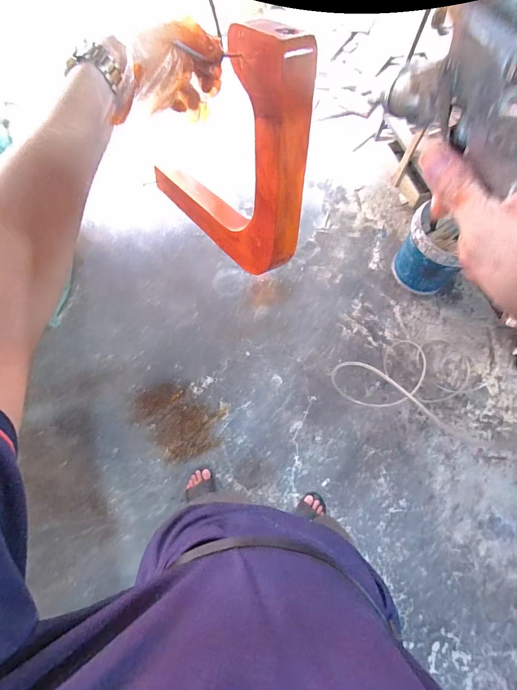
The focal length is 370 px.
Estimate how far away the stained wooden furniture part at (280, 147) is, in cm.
57.3
